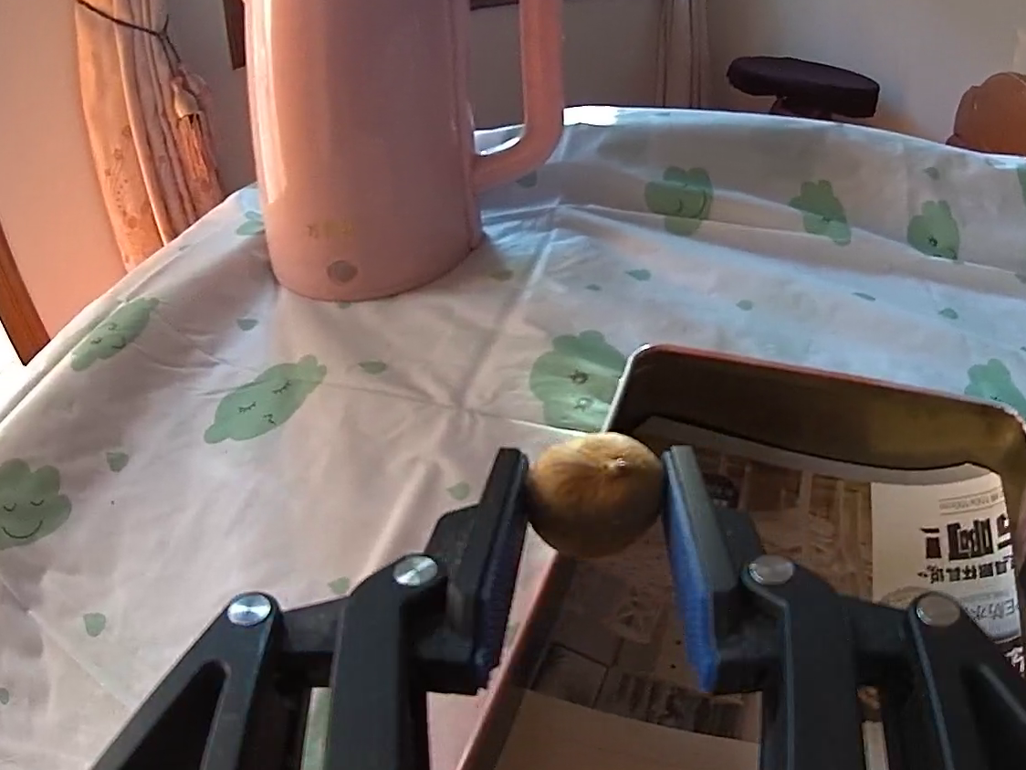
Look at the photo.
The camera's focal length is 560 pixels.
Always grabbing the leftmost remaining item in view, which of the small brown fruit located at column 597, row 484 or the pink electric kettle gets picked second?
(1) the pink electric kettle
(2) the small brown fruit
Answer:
(2) the small brown fruit
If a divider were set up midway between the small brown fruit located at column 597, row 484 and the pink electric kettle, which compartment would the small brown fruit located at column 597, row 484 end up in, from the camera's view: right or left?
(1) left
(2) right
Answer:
(2) right
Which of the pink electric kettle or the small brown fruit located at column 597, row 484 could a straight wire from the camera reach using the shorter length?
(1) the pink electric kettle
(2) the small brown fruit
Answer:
(2) the small brown fruit
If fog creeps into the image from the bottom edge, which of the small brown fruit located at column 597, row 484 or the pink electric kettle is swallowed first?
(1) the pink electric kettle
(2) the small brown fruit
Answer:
(2) the small brown fruit
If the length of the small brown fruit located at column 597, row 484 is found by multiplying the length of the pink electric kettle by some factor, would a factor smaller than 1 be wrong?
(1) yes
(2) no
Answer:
(2) no
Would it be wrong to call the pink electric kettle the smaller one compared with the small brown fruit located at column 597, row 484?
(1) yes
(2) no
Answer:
(1) yes
